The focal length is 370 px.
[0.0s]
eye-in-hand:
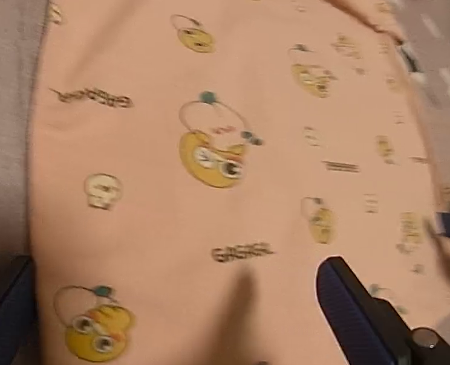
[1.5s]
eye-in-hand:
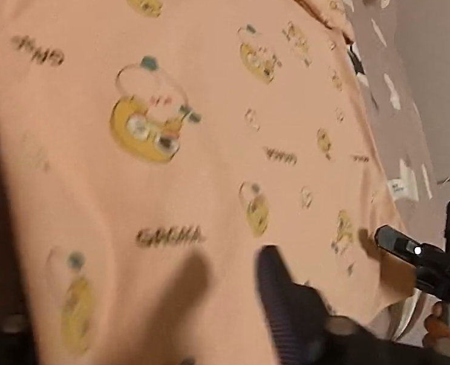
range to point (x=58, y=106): 10.7 cm
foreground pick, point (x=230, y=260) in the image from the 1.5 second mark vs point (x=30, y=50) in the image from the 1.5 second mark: Point (x=30, y=50) in the image from the 1.5 second mark
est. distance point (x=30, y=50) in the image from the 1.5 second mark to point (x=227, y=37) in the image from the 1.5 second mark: 12.4 cm
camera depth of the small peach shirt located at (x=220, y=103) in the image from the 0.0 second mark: 16.7 cm
